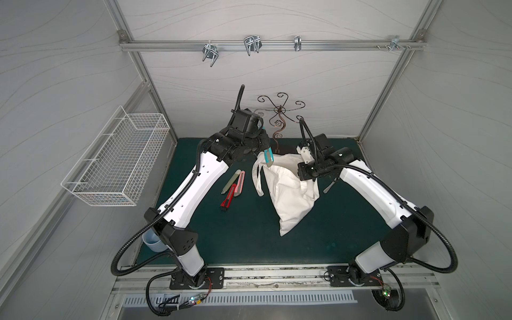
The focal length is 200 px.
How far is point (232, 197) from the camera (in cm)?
98.0
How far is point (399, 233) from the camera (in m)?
0.431
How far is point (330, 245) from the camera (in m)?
0.836
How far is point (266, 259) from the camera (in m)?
0.798
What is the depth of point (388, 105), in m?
1.033
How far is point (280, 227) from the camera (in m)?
0.851
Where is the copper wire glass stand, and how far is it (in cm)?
(279, 118), 95.5 cm
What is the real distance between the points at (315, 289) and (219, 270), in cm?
37.3
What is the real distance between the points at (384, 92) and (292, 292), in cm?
102.5
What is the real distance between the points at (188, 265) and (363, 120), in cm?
114.9
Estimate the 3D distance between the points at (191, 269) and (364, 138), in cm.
118.4
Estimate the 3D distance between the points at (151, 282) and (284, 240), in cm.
52.3
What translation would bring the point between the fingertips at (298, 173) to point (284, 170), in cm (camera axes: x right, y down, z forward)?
-6.6, -1.8, -5.7
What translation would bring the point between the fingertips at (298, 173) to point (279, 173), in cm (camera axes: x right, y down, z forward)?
-8.6, -0.6, -5.5
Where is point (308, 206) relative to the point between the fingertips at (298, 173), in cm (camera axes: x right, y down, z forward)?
4.9, 14.4, 2.2
